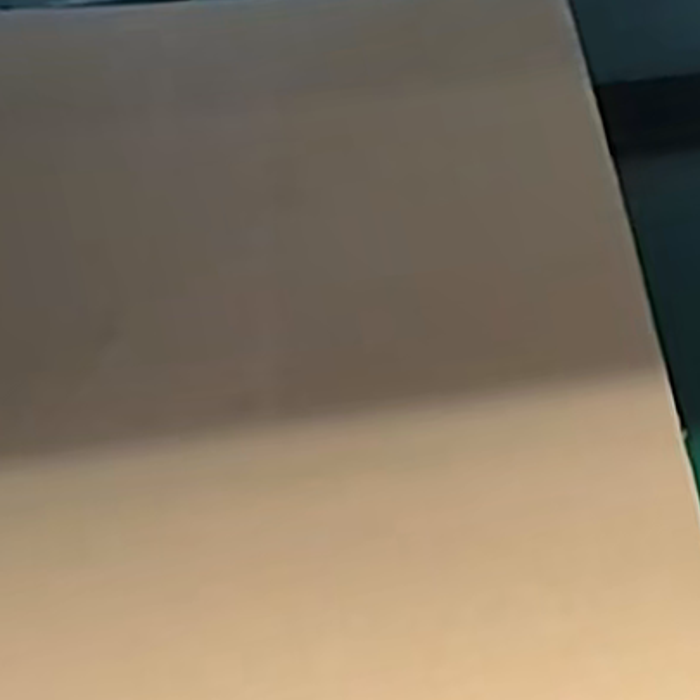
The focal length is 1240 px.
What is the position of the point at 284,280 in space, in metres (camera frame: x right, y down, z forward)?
(-0.022, -0.024, 0.423)

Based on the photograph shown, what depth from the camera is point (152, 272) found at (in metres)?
0.431

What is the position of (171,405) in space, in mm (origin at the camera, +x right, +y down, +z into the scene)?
(-55, 17, 397)

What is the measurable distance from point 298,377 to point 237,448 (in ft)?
0.104

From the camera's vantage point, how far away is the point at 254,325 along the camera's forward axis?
413 mm

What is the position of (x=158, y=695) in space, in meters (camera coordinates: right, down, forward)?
(-0.050, 0.091, 0.337)

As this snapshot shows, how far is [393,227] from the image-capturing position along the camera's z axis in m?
0.436

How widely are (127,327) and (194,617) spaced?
109 millimetres

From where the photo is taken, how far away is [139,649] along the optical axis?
0.346 m

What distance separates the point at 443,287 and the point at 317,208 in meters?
0.058

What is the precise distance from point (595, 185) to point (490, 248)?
0.156 ft

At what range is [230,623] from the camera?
0.348 meters

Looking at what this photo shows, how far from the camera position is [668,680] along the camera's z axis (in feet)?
1.048

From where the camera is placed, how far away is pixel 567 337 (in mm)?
403

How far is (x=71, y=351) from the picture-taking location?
41.3cm

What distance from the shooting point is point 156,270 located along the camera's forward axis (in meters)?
0.431
